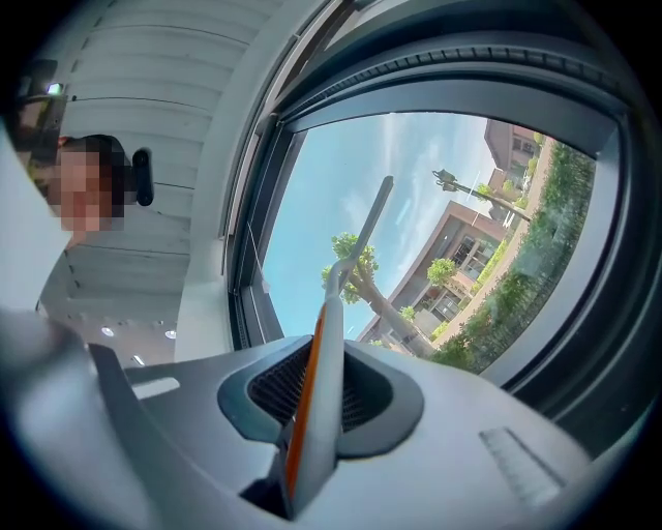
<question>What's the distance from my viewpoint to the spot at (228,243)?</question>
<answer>roughly 1.134 metres</answer>
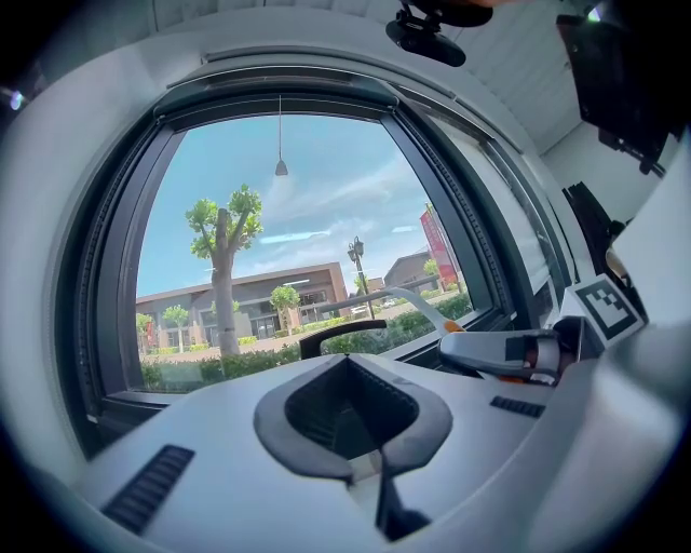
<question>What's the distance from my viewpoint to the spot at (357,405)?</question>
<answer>roughly 0.089 metres</answer>
